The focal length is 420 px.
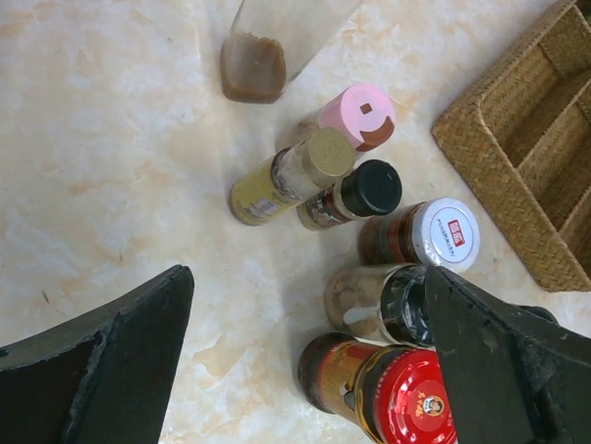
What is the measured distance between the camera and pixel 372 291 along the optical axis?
1.049ft

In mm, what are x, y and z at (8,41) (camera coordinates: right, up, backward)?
(-213, 134, -316)

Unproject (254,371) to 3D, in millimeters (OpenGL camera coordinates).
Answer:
(-34, -124, -352)

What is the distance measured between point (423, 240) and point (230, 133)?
0.617 ft

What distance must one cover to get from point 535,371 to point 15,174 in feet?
1.121

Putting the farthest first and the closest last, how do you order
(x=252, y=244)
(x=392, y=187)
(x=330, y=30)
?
(x=252, y=244) > (x=392, y=187) > (x=330, y=30)

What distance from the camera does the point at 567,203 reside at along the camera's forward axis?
47.0 cm

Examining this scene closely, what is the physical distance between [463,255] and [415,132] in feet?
0.573

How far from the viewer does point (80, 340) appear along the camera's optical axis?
8.3 cm

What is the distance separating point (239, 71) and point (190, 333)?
0.215 m

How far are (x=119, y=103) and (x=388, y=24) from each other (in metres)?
0.299

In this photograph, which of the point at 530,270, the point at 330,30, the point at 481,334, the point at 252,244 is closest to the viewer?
the point at 481,334

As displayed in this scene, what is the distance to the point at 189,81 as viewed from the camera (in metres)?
0.366

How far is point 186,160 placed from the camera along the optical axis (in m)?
0.355

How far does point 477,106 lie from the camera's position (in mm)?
415

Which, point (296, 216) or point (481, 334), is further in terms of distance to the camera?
point (296, 216)

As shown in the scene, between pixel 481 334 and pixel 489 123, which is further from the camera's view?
pixel 489 123

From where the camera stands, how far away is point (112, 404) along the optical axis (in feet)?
0.300

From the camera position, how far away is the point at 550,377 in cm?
7.2

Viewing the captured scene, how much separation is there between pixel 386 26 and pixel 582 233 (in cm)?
35.5

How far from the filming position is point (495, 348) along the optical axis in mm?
93

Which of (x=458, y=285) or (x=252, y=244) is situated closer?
(x=458, y=285)

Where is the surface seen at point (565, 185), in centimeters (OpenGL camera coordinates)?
(33.0, 4.5, -50.4)
